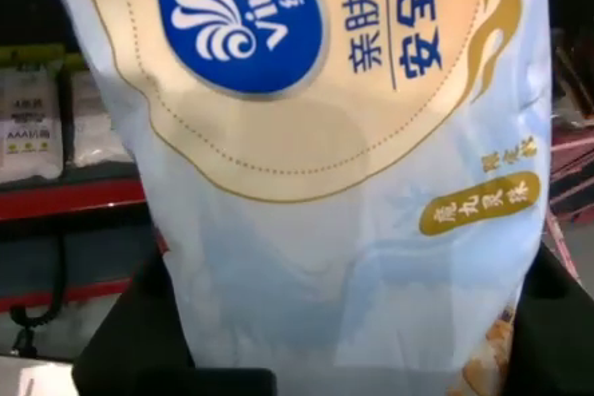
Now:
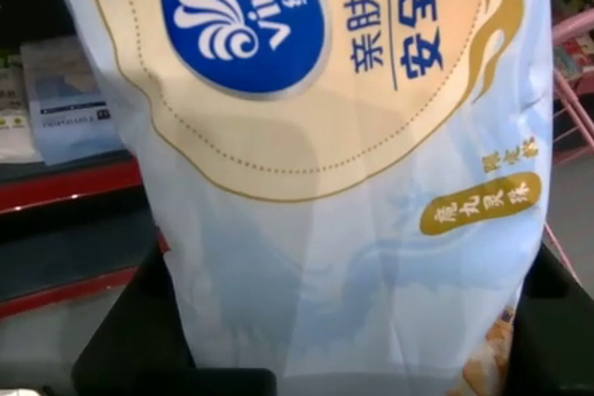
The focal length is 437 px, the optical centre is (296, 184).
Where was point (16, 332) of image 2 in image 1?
[102, 313]
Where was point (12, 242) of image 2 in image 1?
[107, 230]
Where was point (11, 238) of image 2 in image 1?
[106, 226]
